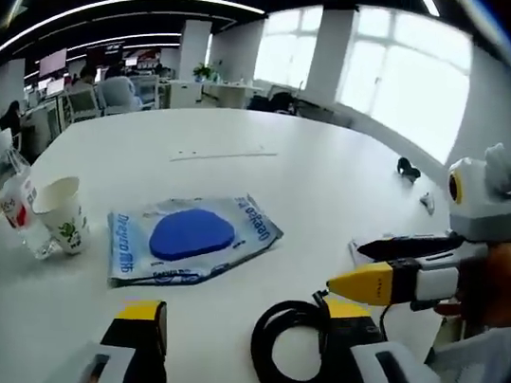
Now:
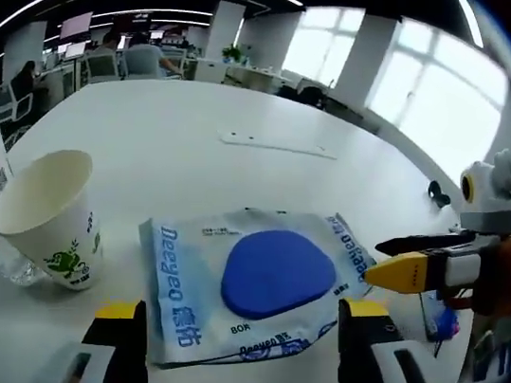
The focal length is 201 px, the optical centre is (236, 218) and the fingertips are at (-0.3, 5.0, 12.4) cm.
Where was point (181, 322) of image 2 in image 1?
[124, 260]
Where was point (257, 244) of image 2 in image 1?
[176, 219]
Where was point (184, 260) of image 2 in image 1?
[131, 230]
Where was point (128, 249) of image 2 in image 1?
[102, 230]
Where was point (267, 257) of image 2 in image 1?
[180, 225]
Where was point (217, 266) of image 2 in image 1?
[148, 232]
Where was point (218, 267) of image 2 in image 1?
[149, 233]
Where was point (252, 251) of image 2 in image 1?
[172, 223]
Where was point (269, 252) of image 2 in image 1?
[182, 222]
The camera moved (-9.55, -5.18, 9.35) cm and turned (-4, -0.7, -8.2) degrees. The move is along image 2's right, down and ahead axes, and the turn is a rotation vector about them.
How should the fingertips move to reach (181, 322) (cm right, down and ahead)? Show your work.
Match in image 1: (124, 260)
Lens distortion: too large to triangulate
Depth by eye ≈ 11.3 cm
Right of the camera ≈ -3.5 cm
Down from the camera ≈ 6.6 cm
From the fingertips = (right, down, depth) - fingertips = (-3.5, 6.6, 11.3) - (-0.3, 5.0, 12.4) = (-3.2, 1.6, -1.1) cm
Would the fingertips close on that exact spot? maybe
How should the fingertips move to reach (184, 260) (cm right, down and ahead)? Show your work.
Match in image 1: (131, 230)
Lens distortion: noticeable, but triangulation still works here
With the camera's turn undone = (131, 230) rotated by (4, 0.7, 8.2) degrees = (134, 201)
Disparity in y = 201 - 260 = -59 px
Pixels from centre = 201 - 218 = -17 px
Depth = (focal length × move down - pixels from centre × move ahead) / disparity = (201 × (-5.18) - (-17) × 9.35) / (-59) = (-1041.18 - (-158.95)) / (-59) = -882.23 / (-59) = 15.0 cm
Right of the camera ≈ -4.0 cm
Down from the camera ≈ 3.2 cm
From the fingertips = (right, down, depth) - fingertips = (-4.0, 3.2, 15.0) - (-0.3, 5.0, 12.4) = (-3.7, -1.8, 2.6) cm
Would the fingertips close on that exact spot? no
